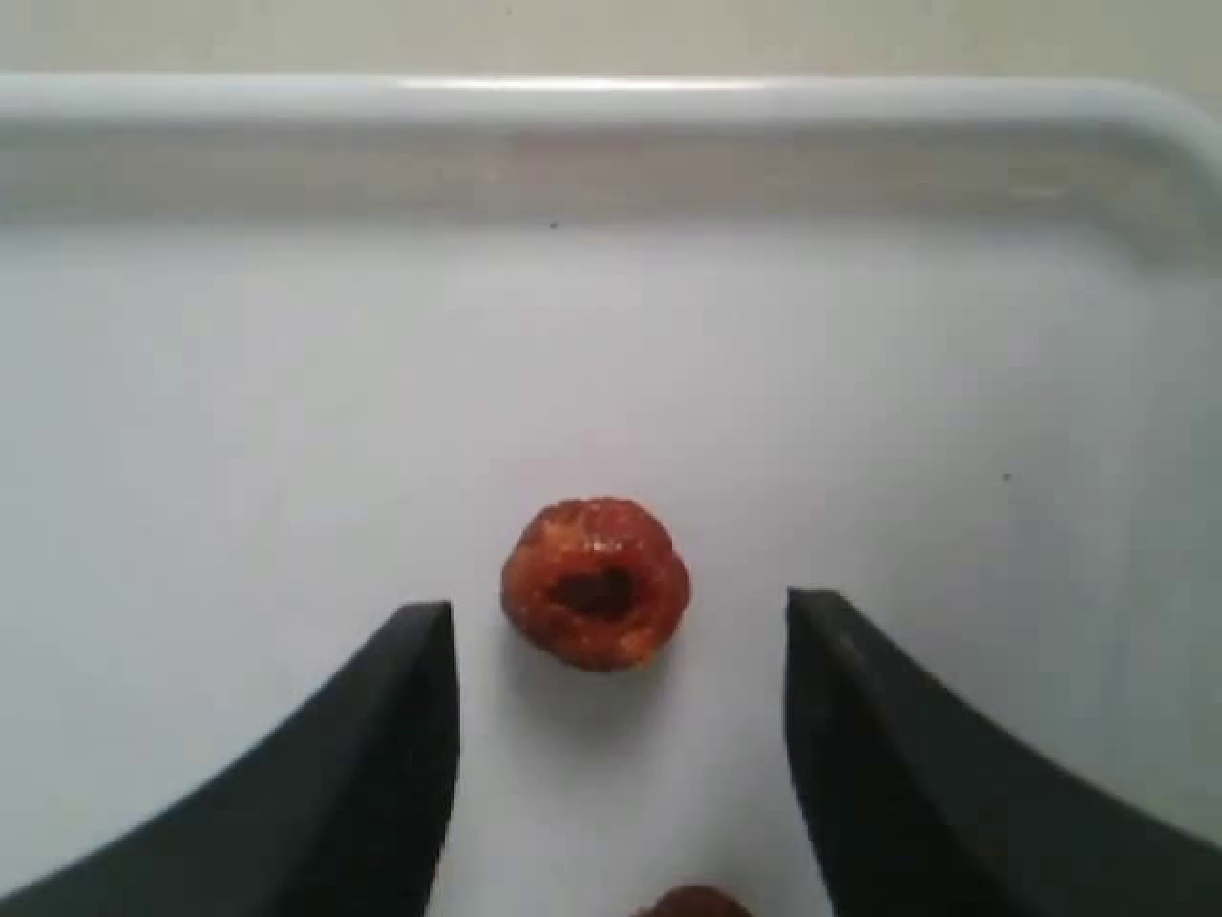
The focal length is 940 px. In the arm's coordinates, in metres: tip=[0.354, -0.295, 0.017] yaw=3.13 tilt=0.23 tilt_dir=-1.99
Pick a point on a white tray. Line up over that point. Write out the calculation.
White tray: at (888, 333)
Where the gripper would land: (612, 633)
Offset right in the picture ≈ 0.047 m
Offset up in the picture ≈ 0.041 m
Picture right, in the arm's axes = (cos(yaw), sin(yaw)) = (cos(3.13), sin(3.13)) = (-1.000, 0.012)
Picture up, in the arm's axes = (-sin(yaw), cos(yaw)) = (-0.012, -1.000)
Move = offset right × picture right + offset up × picture up = 0.047 × (-1.000, 0.012) + 0.041 × (-0.012, -1.000) = (-0.047, -0.040) m
Target = tip + move = (0.354, -0.295) + (-0.047, -0.040) = (0.307, -0.335) m
Length of the move = √((-0.047)² + (-0.040)²) = 0.062 m
Already lined up (within 0.02 m)? 0.062 ≥ 0.02, so no
